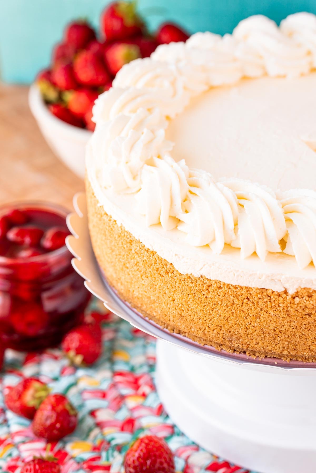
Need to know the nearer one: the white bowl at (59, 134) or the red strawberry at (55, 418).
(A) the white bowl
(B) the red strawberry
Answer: B
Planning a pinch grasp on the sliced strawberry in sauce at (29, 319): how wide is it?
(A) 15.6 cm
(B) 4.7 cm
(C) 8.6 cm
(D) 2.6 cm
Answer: D
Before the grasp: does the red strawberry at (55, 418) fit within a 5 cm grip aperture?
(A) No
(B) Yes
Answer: B
